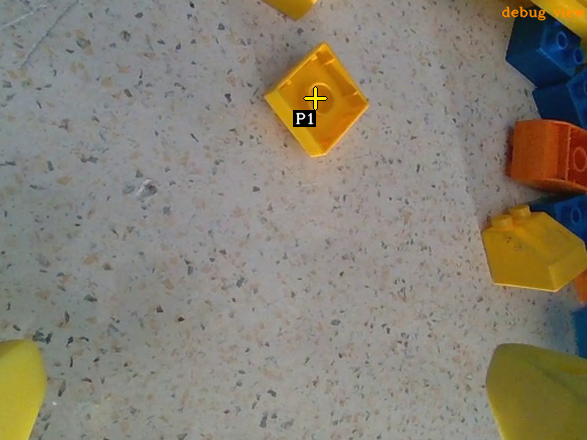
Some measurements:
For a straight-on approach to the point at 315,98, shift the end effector 1.9 centimeters to the right and 3.0 centimeters up.
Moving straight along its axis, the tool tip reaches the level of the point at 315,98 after 10.3 centimeters.
